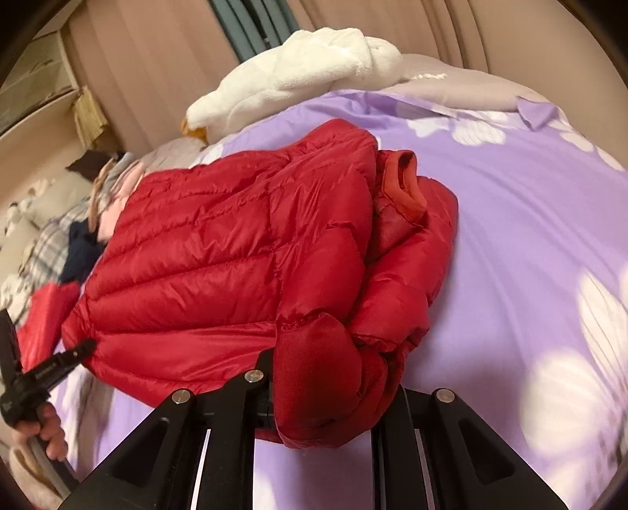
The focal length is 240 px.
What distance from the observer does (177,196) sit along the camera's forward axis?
0.566ft

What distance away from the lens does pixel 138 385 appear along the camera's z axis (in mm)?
124

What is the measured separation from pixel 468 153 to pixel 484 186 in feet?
0.28

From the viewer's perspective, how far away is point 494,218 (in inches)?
6.32

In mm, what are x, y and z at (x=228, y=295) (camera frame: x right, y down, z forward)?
(-46, 14, 124)

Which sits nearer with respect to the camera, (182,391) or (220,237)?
(182,391)

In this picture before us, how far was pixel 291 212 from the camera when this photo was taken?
0.418ft

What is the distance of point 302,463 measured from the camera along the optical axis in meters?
0.10

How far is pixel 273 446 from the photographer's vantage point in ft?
0.37

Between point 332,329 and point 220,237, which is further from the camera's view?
point 220,237

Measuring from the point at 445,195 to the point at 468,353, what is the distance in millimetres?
104

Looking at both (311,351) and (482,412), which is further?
(482,412)

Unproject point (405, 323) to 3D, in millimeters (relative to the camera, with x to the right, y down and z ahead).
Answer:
(32, 19, 78)

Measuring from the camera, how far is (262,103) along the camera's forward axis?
441mm

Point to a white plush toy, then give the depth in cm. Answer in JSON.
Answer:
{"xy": [298, 74], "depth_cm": 37.8}

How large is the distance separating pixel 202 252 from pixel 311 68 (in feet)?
1.53

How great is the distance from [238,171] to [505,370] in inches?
8.95

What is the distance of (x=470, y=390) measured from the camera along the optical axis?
95 millimetres
